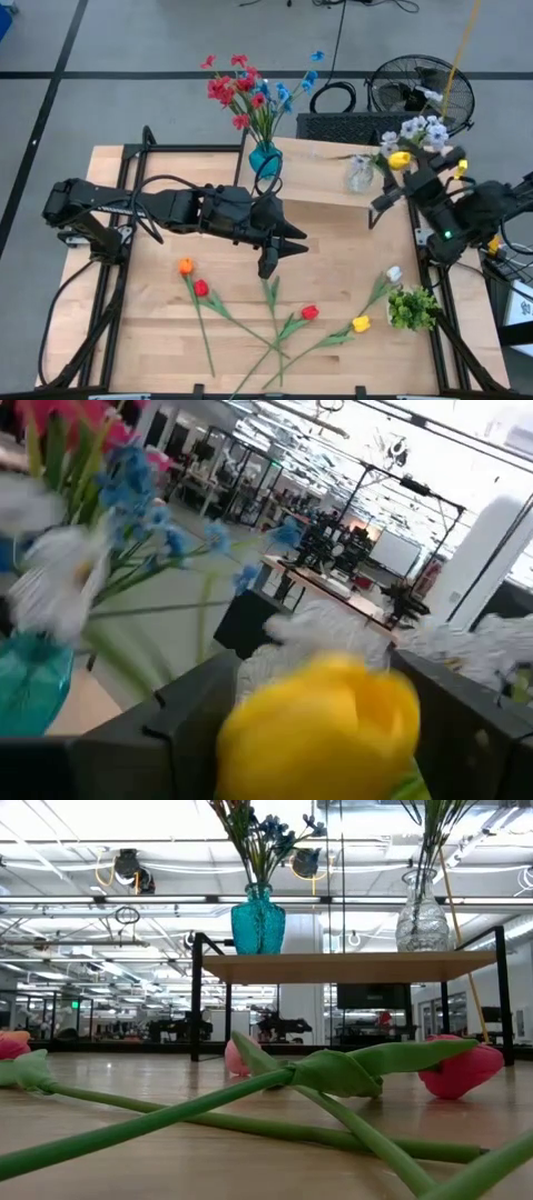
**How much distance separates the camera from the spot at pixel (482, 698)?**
~7.1 cm

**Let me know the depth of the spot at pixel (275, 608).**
~267.2 cm

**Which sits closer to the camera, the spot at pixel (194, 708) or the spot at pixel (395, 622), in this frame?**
the spot at pixel (194, 708)

